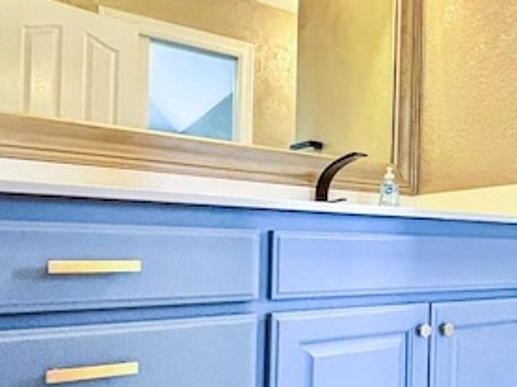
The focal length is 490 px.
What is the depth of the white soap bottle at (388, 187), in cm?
150.7
